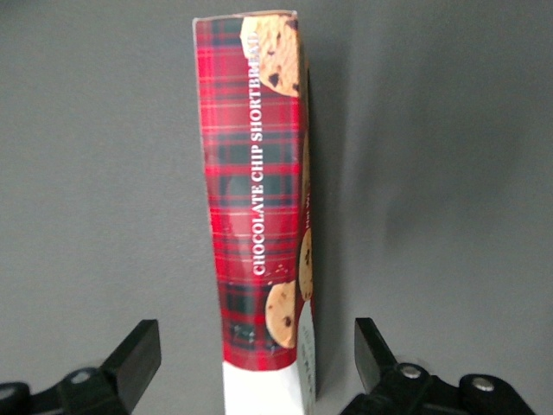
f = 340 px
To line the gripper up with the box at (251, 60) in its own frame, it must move 11.4 cm up.
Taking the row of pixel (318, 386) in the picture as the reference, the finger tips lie above it.
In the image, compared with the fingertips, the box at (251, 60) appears higher.
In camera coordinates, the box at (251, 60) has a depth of 12.4 cm.
